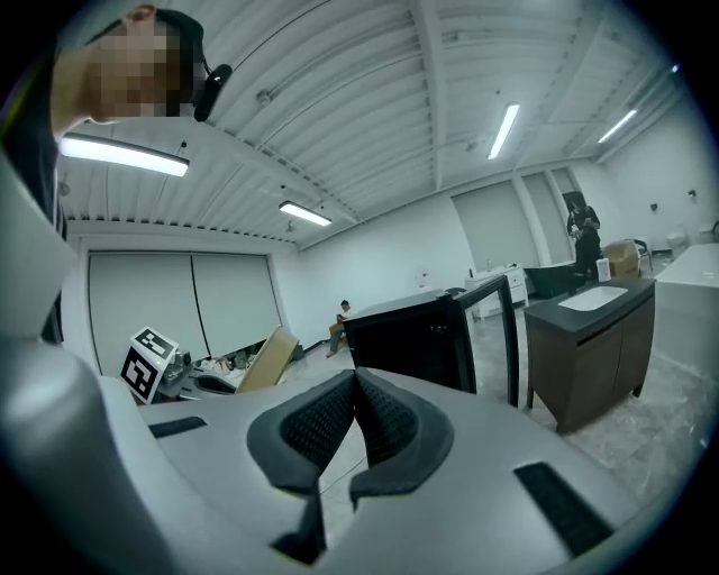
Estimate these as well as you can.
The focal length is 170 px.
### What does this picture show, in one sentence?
A fisheye view past a gripper's dark, textured fingers shows a white-walled room with a sink cabinet, a black boxy appliance with its door open, and a few people.

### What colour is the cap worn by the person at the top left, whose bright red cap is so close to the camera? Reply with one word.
Black

### The surface at (x=228, y=202) and the surface at (x=475, y=230): how much farther off is the second one? Give it in m. Number only.
1.06

### What distance separates the surface at (x=283, y=270) from the point near (x=409, y=338)? Give it in m. Number only.
4.14

### For this photo, is the surface at (x=227, y=152) or the point near (x=409, y=338) closer to the camera?
point near (x=409, y=338)

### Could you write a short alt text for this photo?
Wide-angle gripper view of a bright room with a sink cabinet, an open black appliance and people around.

